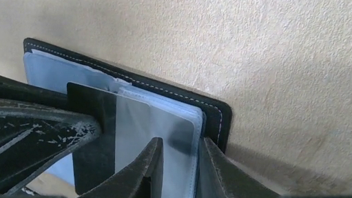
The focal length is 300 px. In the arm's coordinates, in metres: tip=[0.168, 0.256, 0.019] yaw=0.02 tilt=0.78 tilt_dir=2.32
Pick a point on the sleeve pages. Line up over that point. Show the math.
Sleeve pages: at (176, 118)
Going straight down, the gripper lands at: (184, 140)
Gap right in the image ≈ -0.005 m
Gap up in the image ≈ 0.012 m
Image right, in the arm's axes = (cos(yaw), sin(yaw)) = (cos(0.02), sin(0.02)) = (1.000, 0.020)
Image up, in the arm's axes = (-sin(yaw), cos(yaw)) = (-0.020, 1.000)
Move = gap right × image right + gap up × image up = -0.005 × (1.000, 0.020) + 0.012 × (-0.020, 1.000) = (-0.005, 0.012) m
New position = tip + move = (0.168, 0.256) + (-0.005, 0.012) = (0.163, 0.268) m
Distance to move = √((-0.005)² + 0.012²) = 0.013 m
Already lined up (within 0.02 m)? 0.013 < 0.02, so yes
